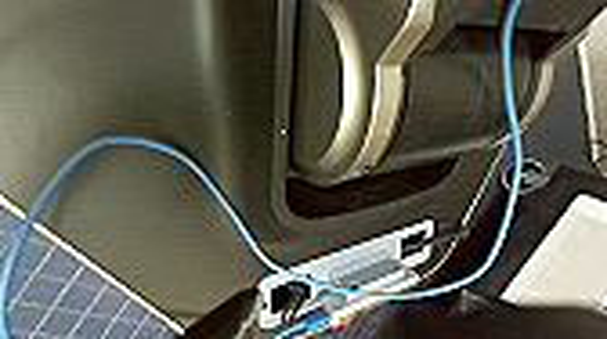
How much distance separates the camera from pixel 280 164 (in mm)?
211

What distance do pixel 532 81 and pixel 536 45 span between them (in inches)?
0.93

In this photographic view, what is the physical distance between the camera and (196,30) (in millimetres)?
190

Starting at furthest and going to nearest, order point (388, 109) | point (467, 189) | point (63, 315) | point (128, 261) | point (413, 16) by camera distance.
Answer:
point (63, 315), point (467, 189), point (128, 261), point (388, 109), point (413, 16)

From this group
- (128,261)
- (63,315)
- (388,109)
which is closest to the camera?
(388,109)

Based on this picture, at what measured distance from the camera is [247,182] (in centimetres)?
22.7

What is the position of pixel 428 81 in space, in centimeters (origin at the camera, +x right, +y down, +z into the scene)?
(6.7, -5.1, 16.8)

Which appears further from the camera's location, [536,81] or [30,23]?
[536,81]

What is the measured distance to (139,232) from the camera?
207 mm

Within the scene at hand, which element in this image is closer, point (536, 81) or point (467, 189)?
point (536, 81)

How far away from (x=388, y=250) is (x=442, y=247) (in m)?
0.095

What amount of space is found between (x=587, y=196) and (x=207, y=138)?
1.193 metres

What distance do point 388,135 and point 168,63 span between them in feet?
0.434

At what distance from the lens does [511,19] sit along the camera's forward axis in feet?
0.509

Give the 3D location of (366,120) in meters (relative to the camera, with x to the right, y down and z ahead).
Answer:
(0.034, -0.029, 0.164)

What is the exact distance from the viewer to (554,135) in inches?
49.58

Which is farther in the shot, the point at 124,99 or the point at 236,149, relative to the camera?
the point at 236,149

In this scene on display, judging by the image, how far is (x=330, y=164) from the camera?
18.9cm

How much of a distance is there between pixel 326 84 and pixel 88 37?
0.415ft

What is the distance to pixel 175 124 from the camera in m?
0.200

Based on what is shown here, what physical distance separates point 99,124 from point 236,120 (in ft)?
0.256

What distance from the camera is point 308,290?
29.6 centimetres

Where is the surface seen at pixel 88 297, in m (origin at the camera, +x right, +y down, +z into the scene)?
(-0.360, 0.204, 0.551)
